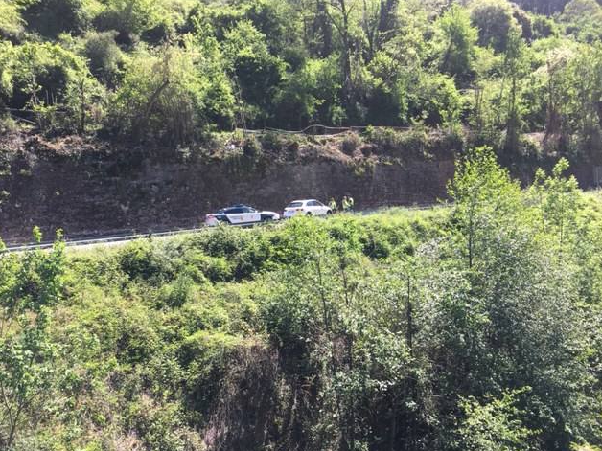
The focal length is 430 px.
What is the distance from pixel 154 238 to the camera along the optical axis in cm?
1894

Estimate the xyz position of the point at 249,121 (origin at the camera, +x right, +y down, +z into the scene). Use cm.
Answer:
(-401, -817, 3379)

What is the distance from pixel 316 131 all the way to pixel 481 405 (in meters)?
26.4

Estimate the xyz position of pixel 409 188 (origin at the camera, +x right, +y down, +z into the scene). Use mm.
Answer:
(9012, -3095, 35784)

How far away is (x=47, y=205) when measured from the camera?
23.4 m

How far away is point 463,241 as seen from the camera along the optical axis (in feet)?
52.9

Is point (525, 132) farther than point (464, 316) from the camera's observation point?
Yes

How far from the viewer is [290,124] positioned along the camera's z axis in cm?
3598

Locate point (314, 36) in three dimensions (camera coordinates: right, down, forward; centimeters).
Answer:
(139, -1885, 4315)

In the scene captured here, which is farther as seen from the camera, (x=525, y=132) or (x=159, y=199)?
(x=525, y=132)

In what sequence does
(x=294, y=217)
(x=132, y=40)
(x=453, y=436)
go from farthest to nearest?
(x=132, y=40) > (x=294, y=217) > (x=453, y=436)

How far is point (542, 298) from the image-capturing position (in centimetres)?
1486

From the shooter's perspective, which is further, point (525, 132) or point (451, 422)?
point (525, 132)

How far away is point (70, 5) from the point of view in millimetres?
34865

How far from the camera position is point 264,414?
13.9 m

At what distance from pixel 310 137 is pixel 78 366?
2532cm

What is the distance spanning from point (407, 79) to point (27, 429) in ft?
130

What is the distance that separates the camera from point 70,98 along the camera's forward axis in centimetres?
2592

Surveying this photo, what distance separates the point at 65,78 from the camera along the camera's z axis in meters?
27.7

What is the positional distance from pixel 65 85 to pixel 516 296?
2812 centimetres

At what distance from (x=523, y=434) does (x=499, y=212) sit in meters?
8.89

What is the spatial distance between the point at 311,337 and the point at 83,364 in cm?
672

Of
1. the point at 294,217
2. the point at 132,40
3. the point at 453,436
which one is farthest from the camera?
the point at 132,40
